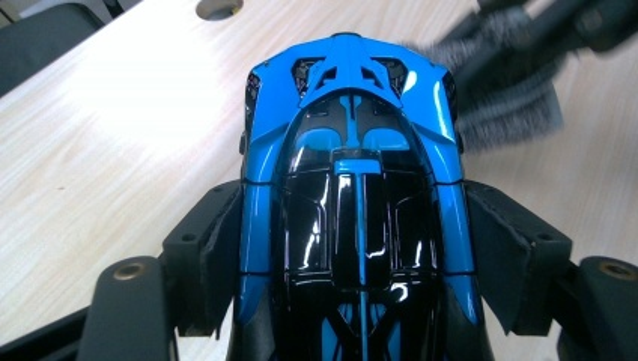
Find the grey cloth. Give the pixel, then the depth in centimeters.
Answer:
[504, 91], 14.9 centimeters

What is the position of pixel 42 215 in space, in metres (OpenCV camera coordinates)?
(-0.192, 0.024, 0.225)

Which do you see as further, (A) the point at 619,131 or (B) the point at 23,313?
(A) the point at 619,131

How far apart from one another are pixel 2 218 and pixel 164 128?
0.123 metres

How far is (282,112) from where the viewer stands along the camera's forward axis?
0.090 metres

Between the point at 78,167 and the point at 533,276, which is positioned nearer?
the point at 533,276

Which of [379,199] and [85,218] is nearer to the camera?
[379,199]

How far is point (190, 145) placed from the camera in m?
0.247

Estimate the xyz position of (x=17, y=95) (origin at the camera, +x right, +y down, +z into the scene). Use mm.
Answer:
(-265, -75, 285)

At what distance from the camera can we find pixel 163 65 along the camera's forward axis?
29.2 centimetres

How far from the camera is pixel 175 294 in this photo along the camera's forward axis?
0.062 metres

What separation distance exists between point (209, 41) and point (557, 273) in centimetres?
32.1

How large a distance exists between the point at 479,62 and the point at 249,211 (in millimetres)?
119

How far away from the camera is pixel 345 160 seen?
81 mm

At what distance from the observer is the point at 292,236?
7.8 cm

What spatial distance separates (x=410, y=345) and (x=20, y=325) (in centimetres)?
23.4

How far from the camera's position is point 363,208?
76mm

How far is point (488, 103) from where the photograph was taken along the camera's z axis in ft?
0.506
